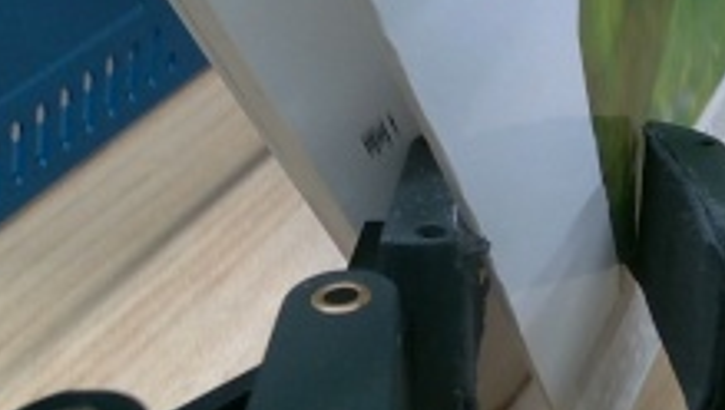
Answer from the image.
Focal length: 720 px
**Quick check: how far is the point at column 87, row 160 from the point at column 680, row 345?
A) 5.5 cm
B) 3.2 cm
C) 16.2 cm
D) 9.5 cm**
C

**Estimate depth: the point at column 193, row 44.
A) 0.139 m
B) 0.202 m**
B

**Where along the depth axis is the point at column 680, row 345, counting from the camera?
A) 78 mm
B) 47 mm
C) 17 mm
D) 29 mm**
A

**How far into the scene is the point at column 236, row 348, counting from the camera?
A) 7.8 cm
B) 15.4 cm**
B

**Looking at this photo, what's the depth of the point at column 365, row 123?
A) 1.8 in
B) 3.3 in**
B

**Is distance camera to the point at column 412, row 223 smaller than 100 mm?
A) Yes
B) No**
A

